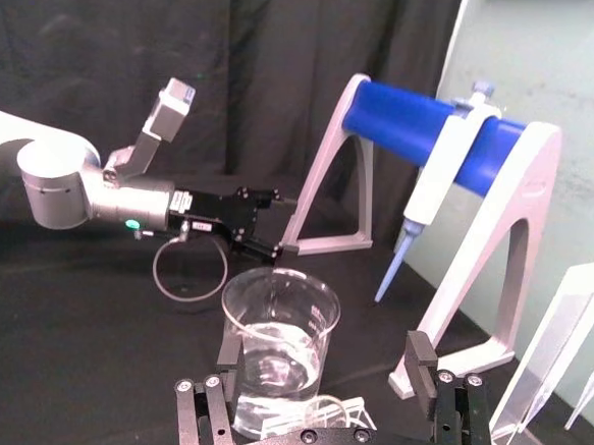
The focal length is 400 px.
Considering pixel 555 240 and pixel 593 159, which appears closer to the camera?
pixel 593 159

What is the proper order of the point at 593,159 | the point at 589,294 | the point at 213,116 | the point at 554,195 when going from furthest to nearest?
the point at 213,116
the point at 554,195
the point at 593,159
the point at 589,294

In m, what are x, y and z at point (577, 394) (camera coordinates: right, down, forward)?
(0.501, 0.308, 0.719)

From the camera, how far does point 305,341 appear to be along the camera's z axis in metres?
0.29

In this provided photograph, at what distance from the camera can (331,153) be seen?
577mm

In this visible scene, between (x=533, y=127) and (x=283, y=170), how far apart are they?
2.244 feet

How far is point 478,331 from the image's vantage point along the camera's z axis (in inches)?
21.03

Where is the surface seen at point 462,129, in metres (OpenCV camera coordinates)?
(0.150, -0.084, 0.362)

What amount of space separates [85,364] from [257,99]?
642 mm

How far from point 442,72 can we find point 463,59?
2.22 inches

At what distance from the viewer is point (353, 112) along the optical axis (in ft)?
1.79

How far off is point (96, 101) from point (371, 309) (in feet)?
2.09

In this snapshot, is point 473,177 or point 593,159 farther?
point 593,159

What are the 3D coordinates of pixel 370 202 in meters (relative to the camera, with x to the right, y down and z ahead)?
(0.119, -0.033, 0.652)

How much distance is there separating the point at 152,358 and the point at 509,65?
0.82 metres

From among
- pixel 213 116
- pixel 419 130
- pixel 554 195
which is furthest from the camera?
pixel 213 116

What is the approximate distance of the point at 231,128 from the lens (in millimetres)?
883

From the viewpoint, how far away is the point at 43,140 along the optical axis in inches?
16.50

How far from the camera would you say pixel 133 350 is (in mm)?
410

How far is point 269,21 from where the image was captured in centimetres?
80.2

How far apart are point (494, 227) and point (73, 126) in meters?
0.77

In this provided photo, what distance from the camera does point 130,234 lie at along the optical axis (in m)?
0.61

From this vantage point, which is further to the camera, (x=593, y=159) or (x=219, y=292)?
(x=593, y=159)
